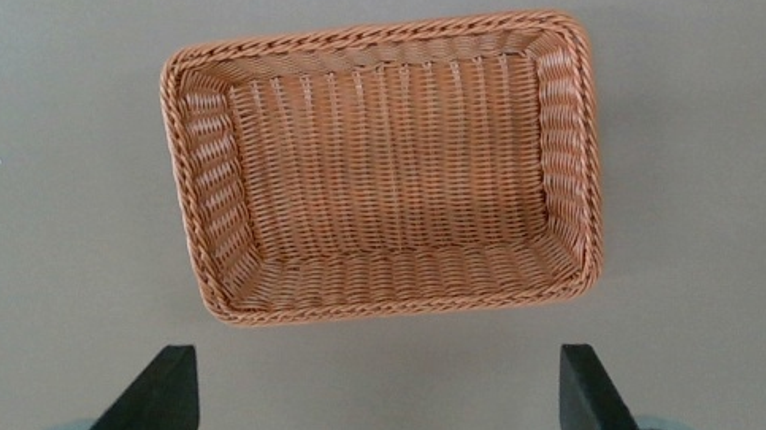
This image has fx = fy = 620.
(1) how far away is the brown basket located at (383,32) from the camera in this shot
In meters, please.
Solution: 0.479
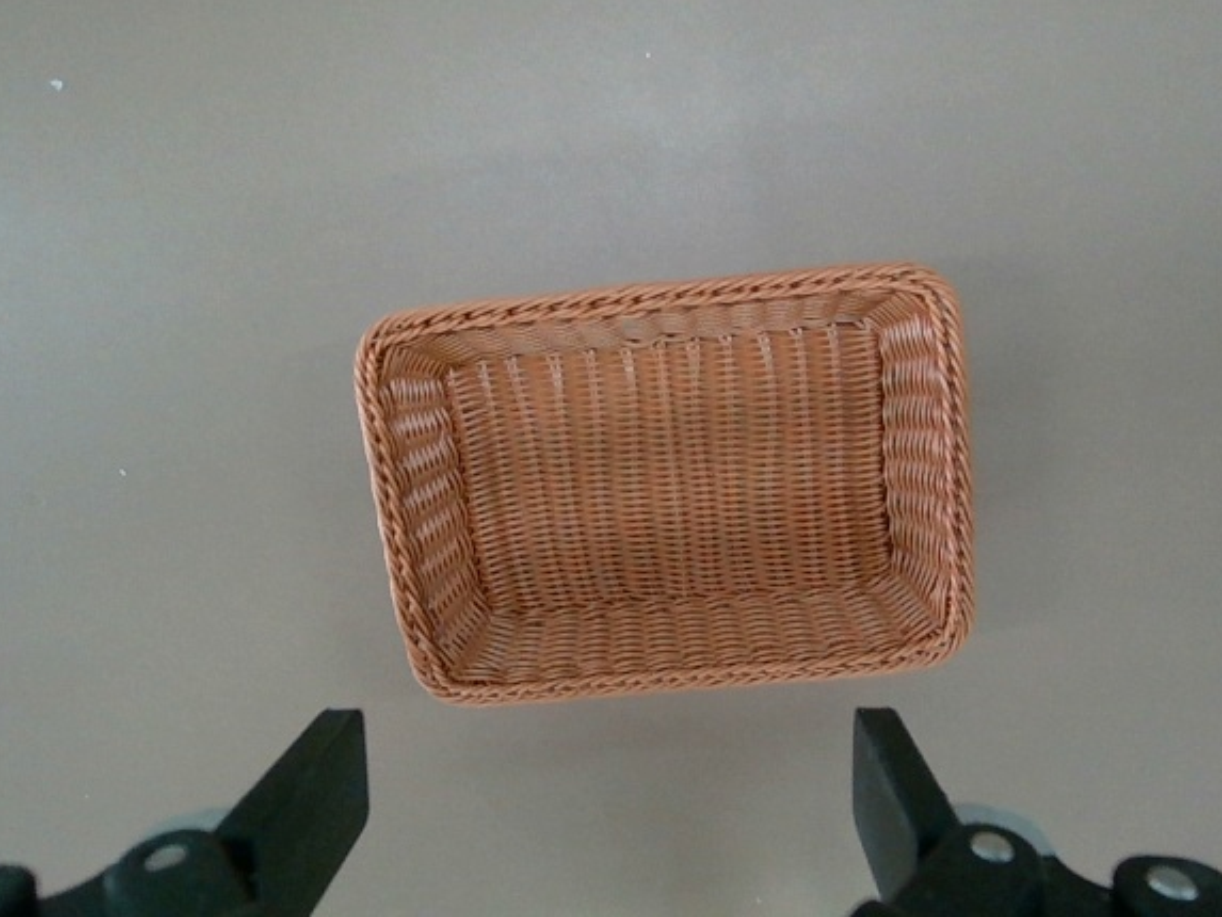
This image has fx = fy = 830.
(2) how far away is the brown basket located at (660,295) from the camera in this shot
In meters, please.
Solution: 0.458
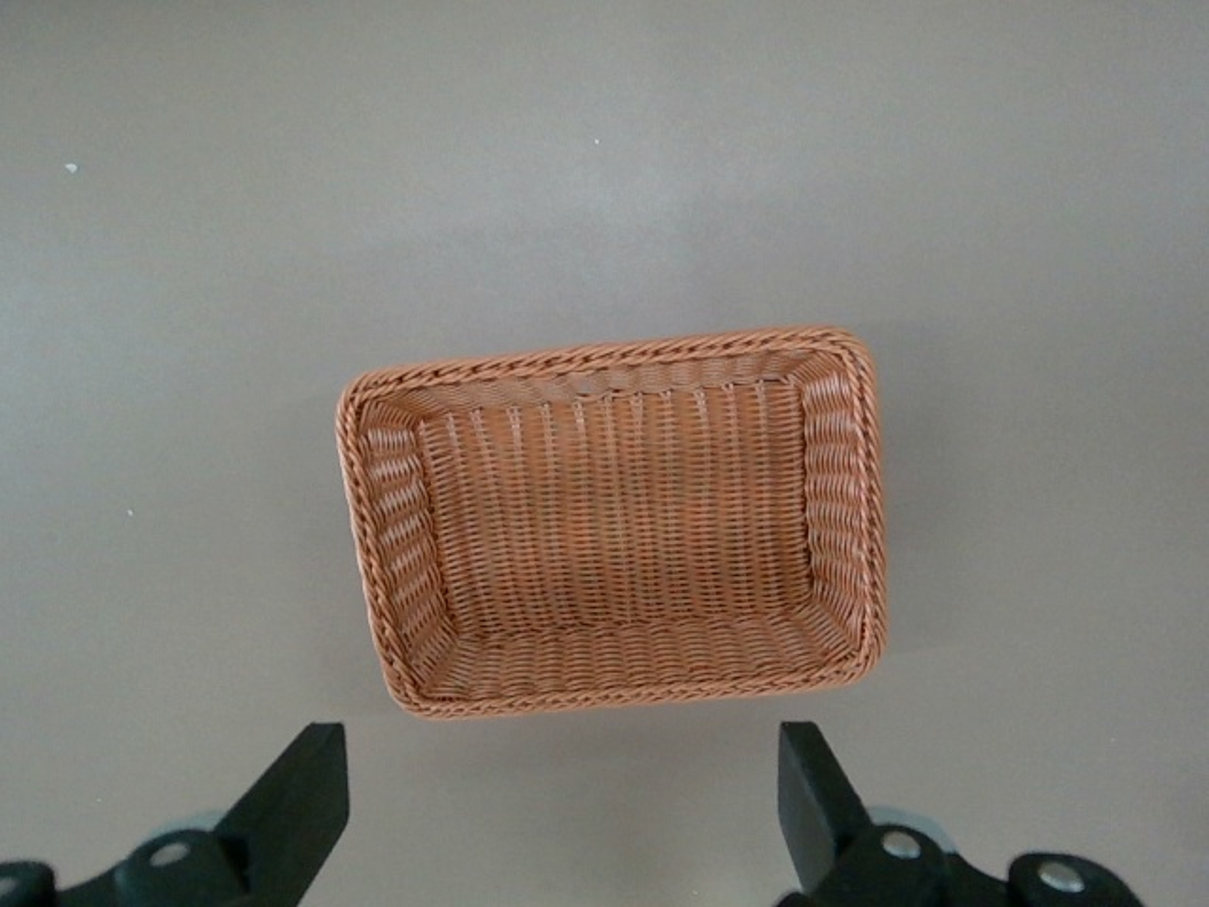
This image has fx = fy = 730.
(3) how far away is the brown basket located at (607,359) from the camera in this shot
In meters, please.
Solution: 0.457
